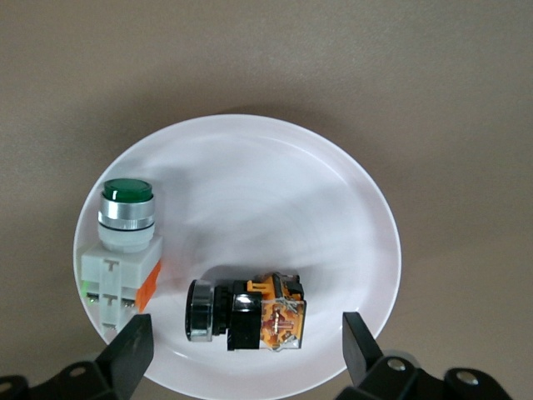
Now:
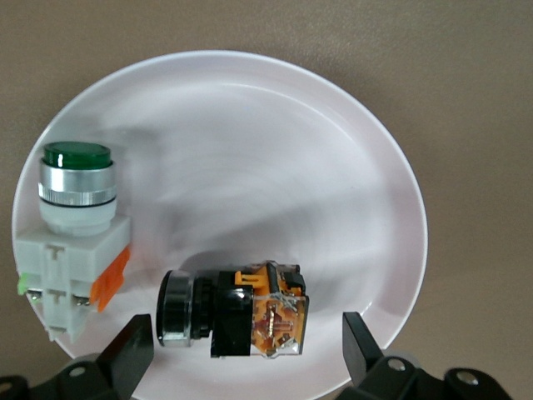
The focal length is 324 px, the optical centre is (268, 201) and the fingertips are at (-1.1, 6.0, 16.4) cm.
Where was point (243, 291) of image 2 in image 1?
[253, 296]
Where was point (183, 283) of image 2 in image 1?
[206, 290]
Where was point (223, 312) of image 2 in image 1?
[238, 313]
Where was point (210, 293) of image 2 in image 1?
[227, 298]
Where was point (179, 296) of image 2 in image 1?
[203, 300]
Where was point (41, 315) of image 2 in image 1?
[92, 315]
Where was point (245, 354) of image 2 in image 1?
[255, 348]
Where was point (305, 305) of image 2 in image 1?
[303, 308]
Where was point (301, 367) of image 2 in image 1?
[301, 359]
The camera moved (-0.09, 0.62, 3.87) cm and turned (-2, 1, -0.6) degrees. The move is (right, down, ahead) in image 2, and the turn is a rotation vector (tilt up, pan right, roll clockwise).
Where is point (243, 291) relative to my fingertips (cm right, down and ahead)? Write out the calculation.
In image 1: (253, 296)
Lens distortion: small
Without the rotation = (253, 296) rotated by (2, -1, 0.6) degrees = (247, 284)
Parallax in y = 284 − 291 = -7 px, too small to triangulate
Estimated depth ≈ 14.9 cm
Right of the camera = (x − centre x) × depth / focal length = (243 − 268) × 14.9 / 324 = -1.1 cm
Down from the camera = (y − centre y) × depth / focal length = (291 − 201) × 14.9 / 324 = 4.1 cm
From the fingertips = (right, down, depth) − fingertips = (-1.1, 4.1, 14.9) − (-1.1, 6.0, 16.4) = (0.0, -1.9, -1.5) cm
Between the fingers? no
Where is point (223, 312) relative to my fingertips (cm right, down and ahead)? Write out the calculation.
In image 1: (238, 313)
Lens distortion: small
Without the rotation = (238, 313) rotated by (2, -1, 0.6) degrees = (232, 300)
Parallax in y = 300 − 312 = -12 px
Pixels from centre = 300 − 201 = 99 px
Depth = (focal length × move down − pixels from centre × move ahead) / parallax = (324 × 0.62 − 99 × 3.87) / (-12) = (200.88 − 383.13) / (-12) = -182.25 / (-12) = 15.2 cm
Right of the camera = (x − centre x) × depth / focal length = (223 − 268) × 15.2 / 324 = -2.1 cm
Down from the camera = (y − centre y) × depth / focal length = (312 − 201) × 15.2 / 324 = 5.2 cm
From the fingertips = (right, down, depth) − fingertips = (-2.1, 5.2, 15.2) − (-1.1, 6.0, 16.4) = (-1.0, -0.8, -1.2) cm
Between the fingers? yes
